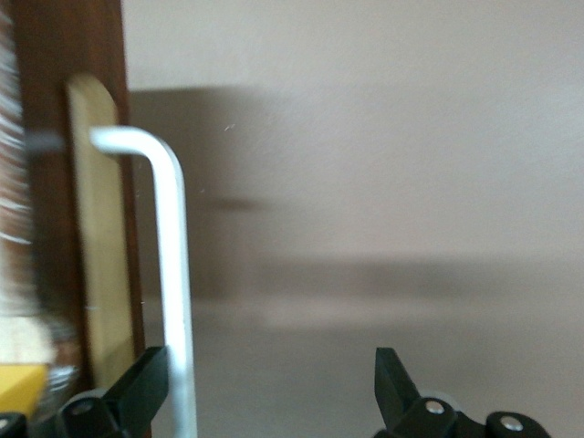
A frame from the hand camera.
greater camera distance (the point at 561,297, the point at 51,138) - the point at 561,297
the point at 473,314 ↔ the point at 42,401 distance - 29 cm
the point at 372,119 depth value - 28 cm
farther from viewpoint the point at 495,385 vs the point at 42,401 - the point at 495,385
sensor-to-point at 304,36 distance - 28 cm
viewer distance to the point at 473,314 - 29 cm
